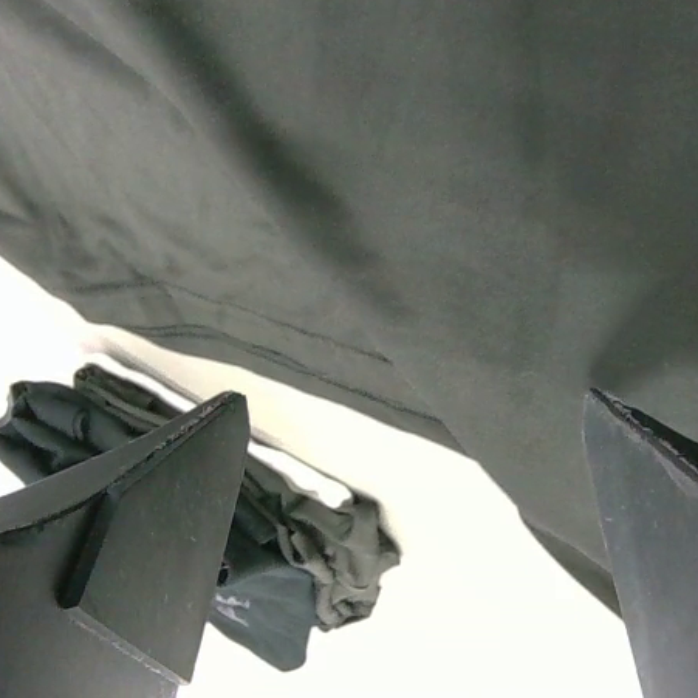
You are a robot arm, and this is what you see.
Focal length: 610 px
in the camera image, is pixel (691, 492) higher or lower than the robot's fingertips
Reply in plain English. In the camera image, pixel (691, 492) appears lower than the robot's fingertips.
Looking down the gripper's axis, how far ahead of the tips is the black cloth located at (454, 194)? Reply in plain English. The forward distance from the fingertips along the gripper's pointing direction to the black cloth located at (454, 194) is 36mm.
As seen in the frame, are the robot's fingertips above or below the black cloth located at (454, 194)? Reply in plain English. In the frame, the robot's fingertips are below the black cloth located at (454, 194).
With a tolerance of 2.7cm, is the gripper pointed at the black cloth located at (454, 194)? No
